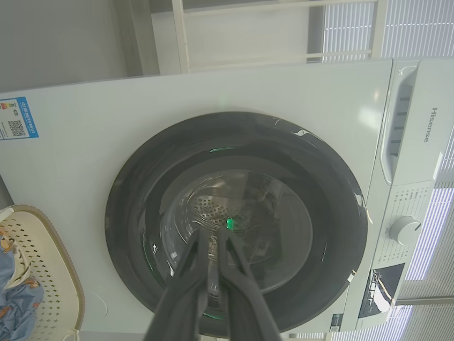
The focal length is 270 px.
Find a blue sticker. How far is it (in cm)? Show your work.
Location: (4, 114)
Edge pixels: (2, 99), (7, 139)
Size in pixels = sqrt((7 - 2)^2 + (139 - 99)^2) = 40 px
Real size ≈ 6.8 cm
Depth = focal length * real size / size in pixels = 270 * 6.8 / 40 = 45.9 cm
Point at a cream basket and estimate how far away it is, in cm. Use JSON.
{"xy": [44, 250], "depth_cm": 49.7}
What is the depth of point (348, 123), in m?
0.424
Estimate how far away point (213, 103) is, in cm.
41.6
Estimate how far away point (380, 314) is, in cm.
62.6
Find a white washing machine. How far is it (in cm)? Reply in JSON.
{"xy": [285, 153], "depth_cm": 42.7}
